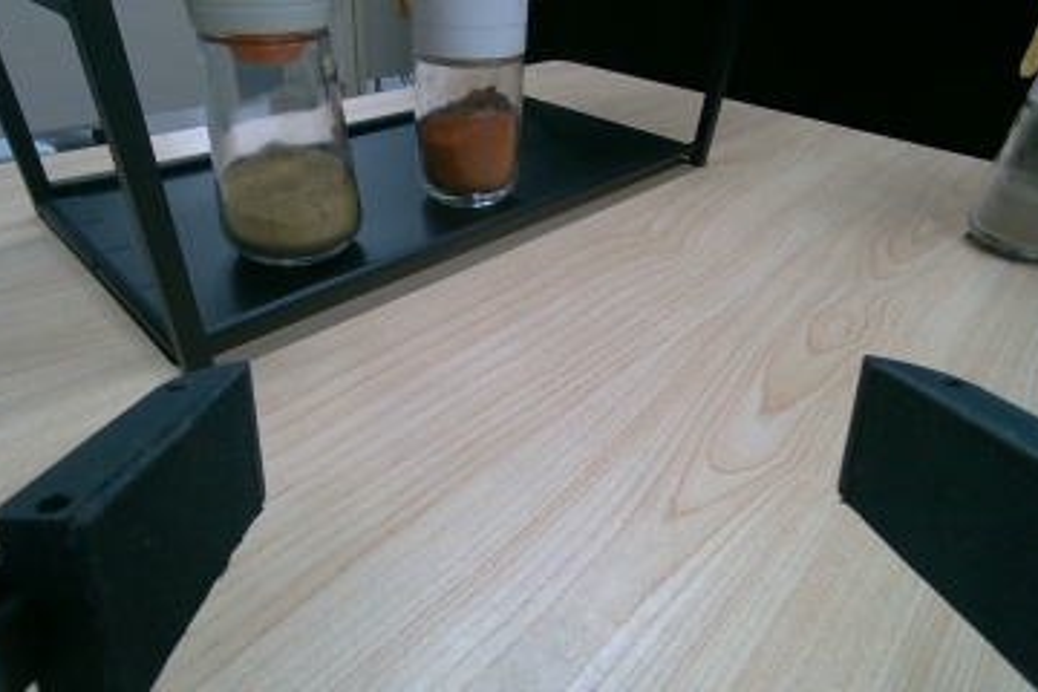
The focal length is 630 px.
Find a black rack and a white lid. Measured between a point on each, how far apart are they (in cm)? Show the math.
Black rack: pixel (162, 232), depth ~ 22.4 cm
White lid: pixel (468, 30), depth ~ 33.5 cm
Gap across the image ~ 16.7 cm
Depth gap = 33.5 - 22.4 = 11.1 cm
Total distance = sqrt(gap across the image**2 + depth gap**2) = sqrt(16.7**2 + 11.1**2) = 20.1 cm
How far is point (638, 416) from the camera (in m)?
0.26
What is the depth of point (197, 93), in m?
1.57
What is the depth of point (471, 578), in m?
0.19
